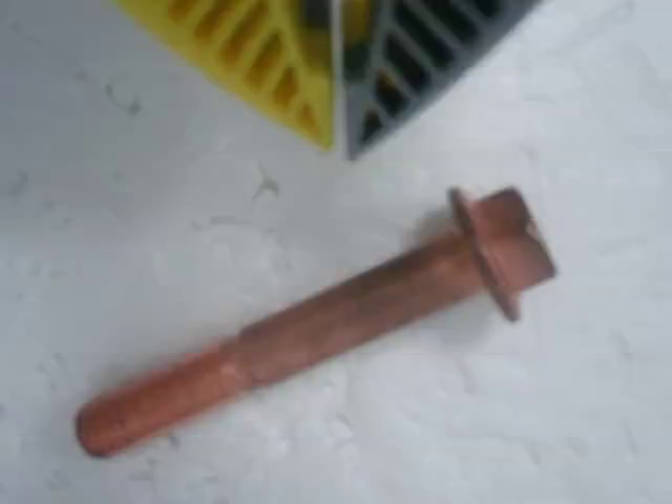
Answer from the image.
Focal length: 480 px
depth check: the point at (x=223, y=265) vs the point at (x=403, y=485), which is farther the point at (x=223, y=265)
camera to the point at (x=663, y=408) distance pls 143 millimetres
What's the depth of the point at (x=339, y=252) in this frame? 164 millimetres
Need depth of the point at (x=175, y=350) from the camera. 160 millimetres
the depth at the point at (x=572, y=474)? 141 millimetres
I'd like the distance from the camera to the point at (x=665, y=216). 158 millimetres
